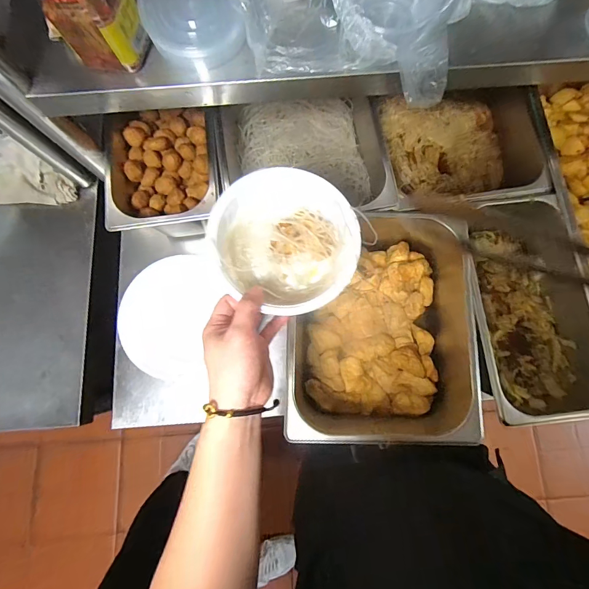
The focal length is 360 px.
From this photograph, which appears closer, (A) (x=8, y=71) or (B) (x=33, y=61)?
(A) (x=8, y=71)

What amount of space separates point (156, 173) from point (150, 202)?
0.05 m

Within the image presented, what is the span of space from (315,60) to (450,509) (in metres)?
0.62

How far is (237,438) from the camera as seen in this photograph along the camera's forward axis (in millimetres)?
346

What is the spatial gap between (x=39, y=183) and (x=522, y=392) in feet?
2.94

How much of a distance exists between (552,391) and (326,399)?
1.121 feet

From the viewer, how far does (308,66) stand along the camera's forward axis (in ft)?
1.35

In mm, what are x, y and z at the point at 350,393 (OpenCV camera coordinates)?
(91, 156, 585)

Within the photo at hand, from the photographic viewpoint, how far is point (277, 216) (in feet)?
1.50

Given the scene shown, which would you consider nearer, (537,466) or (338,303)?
(338,303)

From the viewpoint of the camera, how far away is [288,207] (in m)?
0.45

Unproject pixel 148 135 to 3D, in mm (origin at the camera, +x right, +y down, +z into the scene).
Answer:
(-252, -278, 632)

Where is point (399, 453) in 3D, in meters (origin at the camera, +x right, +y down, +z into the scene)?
(0.168, 0.251, 0.586)

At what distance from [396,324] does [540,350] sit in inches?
8.94

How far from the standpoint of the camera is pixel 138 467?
3.732 ft

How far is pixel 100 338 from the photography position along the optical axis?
66.9 centimetres

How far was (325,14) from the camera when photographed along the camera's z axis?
0.41 m

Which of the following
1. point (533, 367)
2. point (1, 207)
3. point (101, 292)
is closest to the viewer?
point (533, 367)

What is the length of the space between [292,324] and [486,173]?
0.43 meters

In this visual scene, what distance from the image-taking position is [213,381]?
355 millimetres

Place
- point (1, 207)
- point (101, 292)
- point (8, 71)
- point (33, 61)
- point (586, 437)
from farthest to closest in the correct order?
point (586, 437) → point (1, 207) → point (101, 292) → point (33, 61) → point (8, 71)

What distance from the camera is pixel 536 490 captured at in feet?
4.07
